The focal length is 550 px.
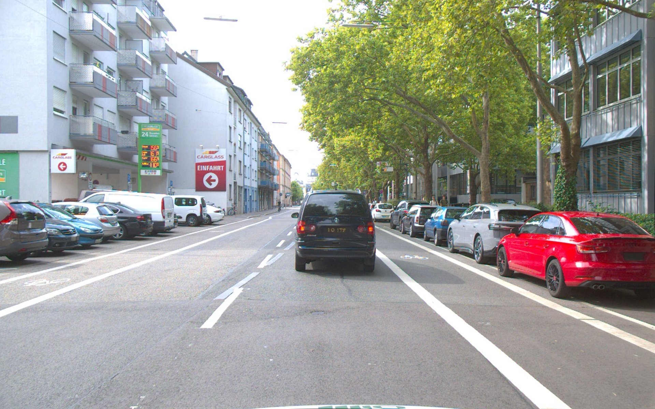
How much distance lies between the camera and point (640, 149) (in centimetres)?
2295

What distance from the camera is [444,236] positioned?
19.6 meters

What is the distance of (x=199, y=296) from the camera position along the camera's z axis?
859 centimetres

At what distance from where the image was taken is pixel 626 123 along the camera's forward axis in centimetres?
2378

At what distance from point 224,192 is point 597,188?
3668 centimetres

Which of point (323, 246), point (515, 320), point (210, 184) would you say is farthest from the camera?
point (210, 184)

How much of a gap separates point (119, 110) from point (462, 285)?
34526 millimetres

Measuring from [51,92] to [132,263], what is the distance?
19.7 m

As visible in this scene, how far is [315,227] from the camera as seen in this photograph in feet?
36.3

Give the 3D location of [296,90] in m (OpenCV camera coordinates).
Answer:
(-2.09, -6.02, 31.41)

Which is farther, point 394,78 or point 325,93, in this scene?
point 325,93

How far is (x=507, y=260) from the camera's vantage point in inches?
466

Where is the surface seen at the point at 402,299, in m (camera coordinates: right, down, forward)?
(1.10, 1.48, 8.72)

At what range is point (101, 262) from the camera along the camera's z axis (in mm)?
14142

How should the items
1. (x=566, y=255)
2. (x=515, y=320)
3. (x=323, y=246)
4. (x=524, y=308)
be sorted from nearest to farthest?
(x=515, y=320), (x=524, y=308), (x=566, y=255), (x=323, y=246)

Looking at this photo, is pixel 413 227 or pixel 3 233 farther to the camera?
pixel 413 227

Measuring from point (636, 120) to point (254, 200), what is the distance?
60.2 meters

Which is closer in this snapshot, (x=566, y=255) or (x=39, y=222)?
(x=566, y=255)

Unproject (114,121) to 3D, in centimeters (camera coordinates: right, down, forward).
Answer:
(-1522, -531, 3841)

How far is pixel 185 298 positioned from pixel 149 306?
1.97 feet

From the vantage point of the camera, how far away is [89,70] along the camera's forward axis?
103ft

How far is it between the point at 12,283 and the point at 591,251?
10582 millimetres

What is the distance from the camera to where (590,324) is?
281 inches
